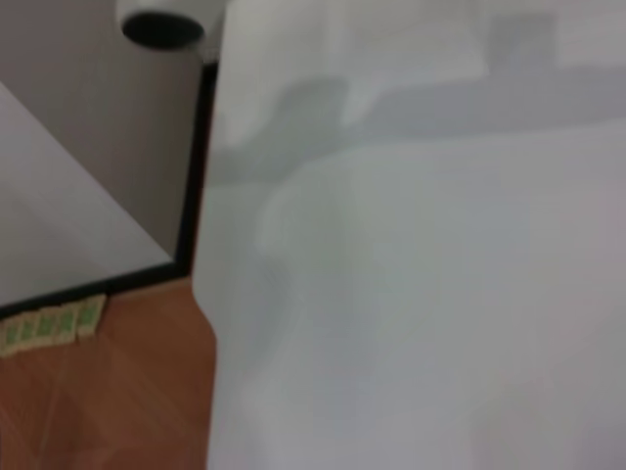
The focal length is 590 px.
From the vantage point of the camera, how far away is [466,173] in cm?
36.9

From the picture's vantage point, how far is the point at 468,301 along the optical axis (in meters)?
0.319

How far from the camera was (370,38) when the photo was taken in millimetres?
486

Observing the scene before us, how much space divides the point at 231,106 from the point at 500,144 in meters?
0.234

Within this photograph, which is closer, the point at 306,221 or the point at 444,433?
the point at 444,433

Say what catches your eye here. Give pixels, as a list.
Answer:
- grey panel (89, 196)

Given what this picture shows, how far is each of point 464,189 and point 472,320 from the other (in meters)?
0.090

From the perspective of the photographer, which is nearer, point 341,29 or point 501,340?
point 501,340

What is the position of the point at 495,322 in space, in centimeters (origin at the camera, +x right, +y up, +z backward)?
(9.0, -4.4, -30.6)

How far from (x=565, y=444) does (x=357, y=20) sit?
0.375 m

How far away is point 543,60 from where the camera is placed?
407 millimetres

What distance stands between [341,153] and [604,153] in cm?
16.7

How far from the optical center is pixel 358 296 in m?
0.345

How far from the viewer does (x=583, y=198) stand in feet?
1.091

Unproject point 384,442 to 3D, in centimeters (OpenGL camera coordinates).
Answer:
(3.2, -10.0, -29.1)

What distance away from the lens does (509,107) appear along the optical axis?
1.277 feet

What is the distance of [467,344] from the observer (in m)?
0.305
